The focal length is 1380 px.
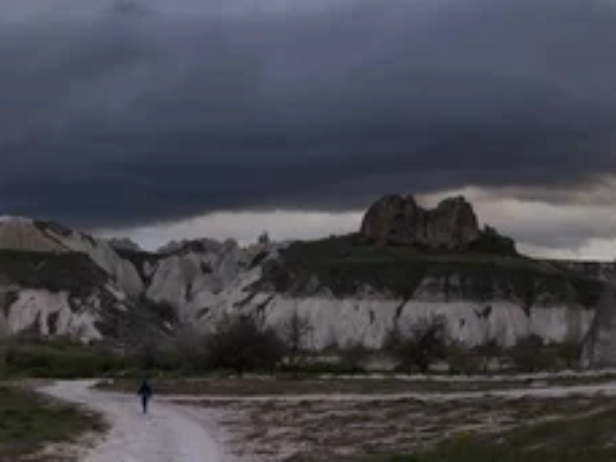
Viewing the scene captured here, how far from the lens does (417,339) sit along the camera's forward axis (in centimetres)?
7560

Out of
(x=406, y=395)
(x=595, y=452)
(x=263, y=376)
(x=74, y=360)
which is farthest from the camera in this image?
(x=74, y=360)

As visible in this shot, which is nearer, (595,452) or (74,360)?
(595,452)

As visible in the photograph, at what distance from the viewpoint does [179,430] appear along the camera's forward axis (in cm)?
3259

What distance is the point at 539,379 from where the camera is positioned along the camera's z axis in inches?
1887

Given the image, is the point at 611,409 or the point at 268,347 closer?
the point at 611,409

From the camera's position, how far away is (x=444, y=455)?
73.4 ft

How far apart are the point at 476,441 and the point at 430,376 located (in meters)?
33.1

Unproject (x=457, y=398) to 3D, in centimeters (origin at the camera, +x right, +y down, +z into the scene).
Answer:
(417, 467, 3861)

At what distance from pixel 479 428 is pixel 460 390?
51.6 ft

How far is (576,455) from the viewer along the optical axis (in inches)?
796

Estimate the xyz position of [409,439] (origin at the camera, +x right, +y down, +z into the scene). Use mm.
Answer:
(2005, 4124, 27445)

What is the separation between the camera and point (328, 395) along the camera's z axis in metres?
45.0

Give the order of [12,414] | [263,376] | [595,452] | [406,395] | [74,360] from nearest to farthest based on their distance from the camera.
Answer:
[595,452] → [12,414] → [406,395] → [263,376] → [74,360]

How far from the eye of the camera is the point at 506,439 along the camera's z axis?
935 inches

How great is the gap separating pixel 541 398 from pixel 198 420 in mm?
9192

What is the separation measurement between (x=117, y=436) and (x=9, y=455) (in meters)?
5.72

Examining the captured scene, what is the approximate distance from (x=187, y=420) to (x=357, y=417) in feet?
17.0

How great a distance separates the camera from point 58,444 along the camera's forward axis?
2736 centimetres

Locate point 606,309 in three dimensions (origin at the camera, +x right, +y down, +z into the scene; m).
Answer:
(14.65, 3.85, 68.24)

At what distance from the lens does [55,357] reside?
78.1m

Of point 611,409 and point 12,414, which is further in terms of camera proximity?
point 12,414

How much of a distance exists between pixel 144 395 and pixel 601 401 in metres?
14.1
